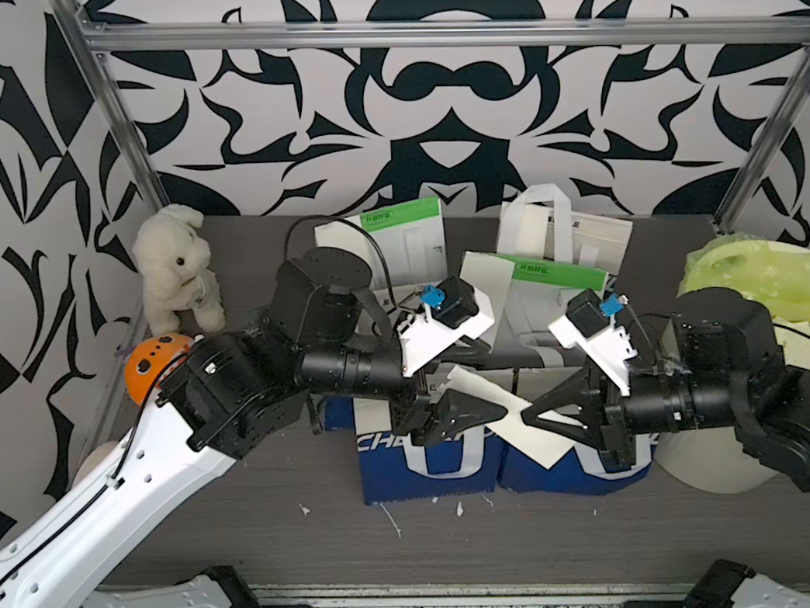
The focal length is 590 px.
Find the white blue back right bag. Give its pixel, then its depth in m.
(537, 221), 0.894 m
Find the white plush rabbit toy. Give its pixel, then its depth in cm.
(174, 256), 92.9 cm
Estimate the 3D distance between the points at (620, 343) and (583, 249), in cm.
39.3
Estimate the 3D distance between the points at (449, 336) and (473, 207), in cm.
80.7
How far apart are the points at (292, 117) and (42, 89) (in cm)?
39.5
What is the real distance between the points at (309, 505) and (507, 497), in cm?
29.1
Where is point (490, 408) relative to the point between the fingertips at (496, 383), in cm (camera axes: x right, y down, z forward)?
-1.1, 1.4, -4.6
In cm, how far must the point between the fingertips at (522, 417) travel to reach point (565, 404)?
5.2
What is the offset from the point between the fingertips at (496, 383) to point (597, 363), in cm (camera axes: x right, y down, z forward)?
8.2, -2.8, -5.2
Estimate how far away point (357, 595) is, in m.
0.80
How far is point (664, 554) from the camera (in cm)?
83.0
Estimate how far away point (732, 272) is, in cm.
80.8
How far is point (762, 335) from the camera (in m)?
0.45
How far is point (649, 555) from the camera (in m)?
0.82
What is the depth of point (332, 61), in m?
1.02
